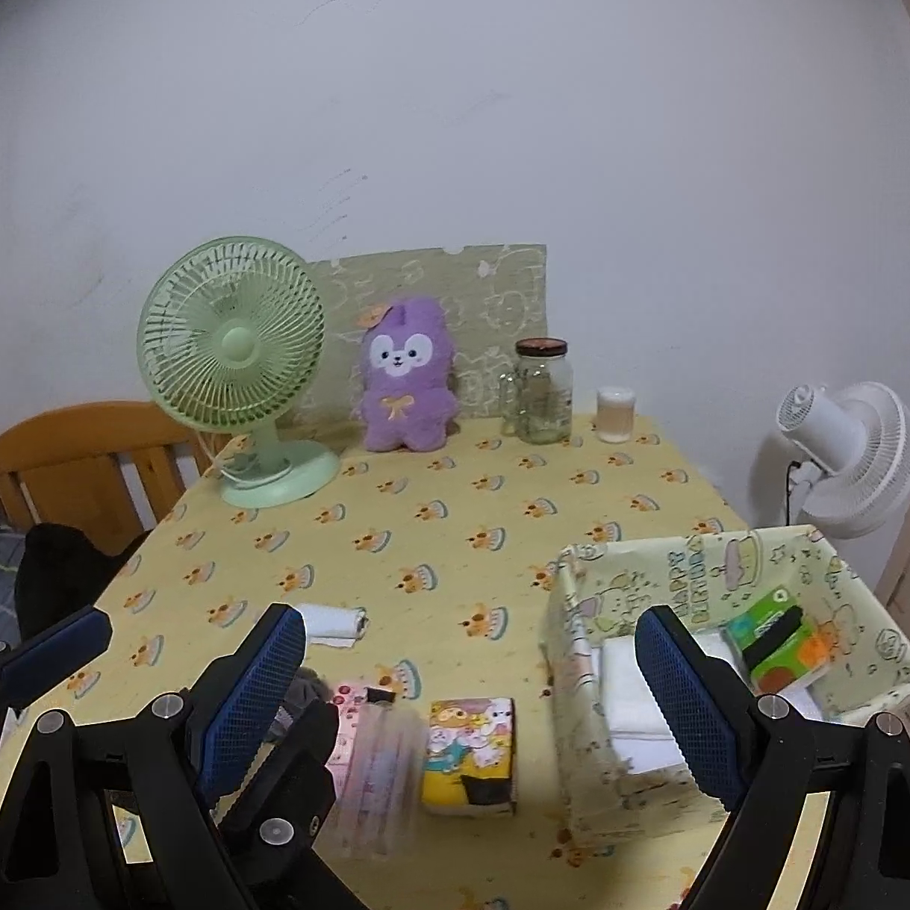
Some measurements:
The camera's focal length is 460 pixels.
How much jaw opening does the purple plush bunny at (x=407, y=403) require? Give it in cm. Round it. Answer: Around 12 centimetres.
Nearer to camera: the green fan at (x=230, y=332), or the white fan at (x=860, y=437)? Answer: The green fan.
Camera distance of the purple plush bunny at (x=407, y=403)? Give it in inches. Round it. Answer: Around 24 inches.
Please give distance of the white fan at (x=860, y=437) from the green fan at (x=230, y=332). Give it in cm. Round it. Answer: Around 90 centimetres.
